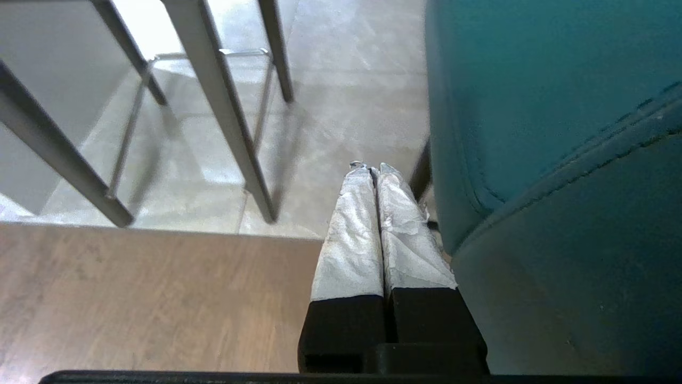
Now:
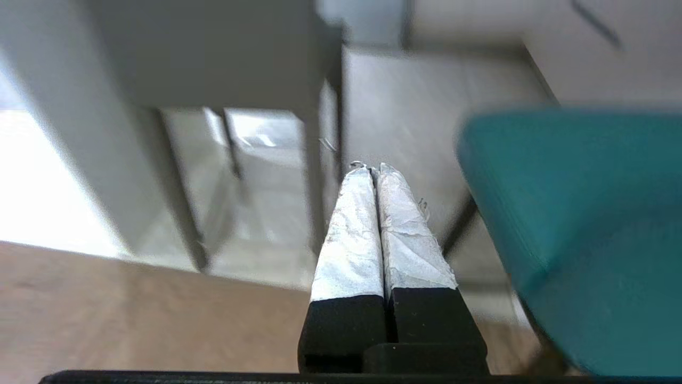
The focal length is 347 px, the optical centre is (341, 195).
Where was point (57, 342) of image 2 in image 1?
out of view
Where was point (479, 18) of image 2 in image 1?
out of view
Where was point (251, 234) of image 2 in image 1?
[181, 175]
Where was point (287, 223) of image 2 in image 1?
[223, 155]
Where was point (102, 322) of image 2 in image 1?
[5, 302]
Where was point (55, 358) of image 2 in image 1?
out of view
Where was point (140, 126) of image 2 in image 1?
out of view
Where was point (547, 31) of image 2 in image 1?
out of view
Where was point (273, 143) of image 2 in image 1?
hidden
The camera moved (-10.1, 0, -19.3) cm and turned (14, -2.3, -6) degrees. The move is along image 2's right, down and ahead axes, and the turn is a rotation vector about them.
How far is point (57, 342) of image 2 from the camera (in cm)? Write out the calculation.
In image 1: out of view, so can't triangulate
Estimated depth ≈ 85.7 cm
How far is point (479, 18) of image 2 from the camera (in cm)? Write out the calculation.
In image 1: out of view, so can't triangulate
Estimated depth ≈ 208.1 cm
